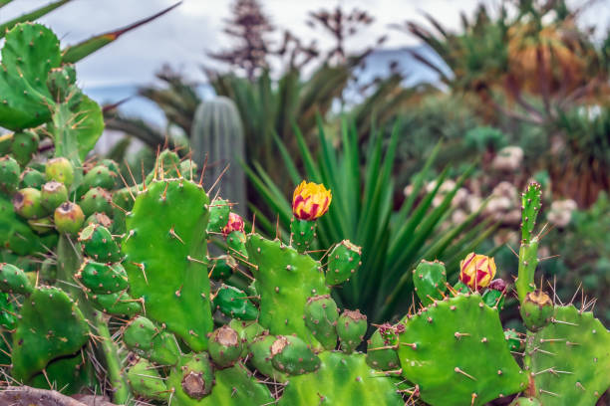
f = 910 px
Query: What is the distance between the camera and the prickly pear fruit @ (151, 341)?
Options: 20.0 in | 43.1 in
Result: 43.1 in
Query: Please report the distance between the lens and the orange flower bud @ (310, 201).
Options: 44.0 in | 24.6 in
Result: 44.0 in
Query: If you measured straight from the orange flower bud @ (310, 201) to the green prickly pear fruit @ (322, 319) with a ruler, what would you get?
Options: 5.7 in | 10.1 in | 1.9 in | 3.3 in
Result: 5.7 in
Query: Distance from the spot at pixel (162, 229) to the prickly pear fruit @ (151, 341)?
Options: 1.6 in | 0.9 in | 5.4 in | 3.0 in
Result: 5.4 in
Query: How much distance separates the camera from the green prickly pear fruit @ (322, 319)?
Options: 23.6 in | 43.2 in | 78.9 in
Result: 43.2 in
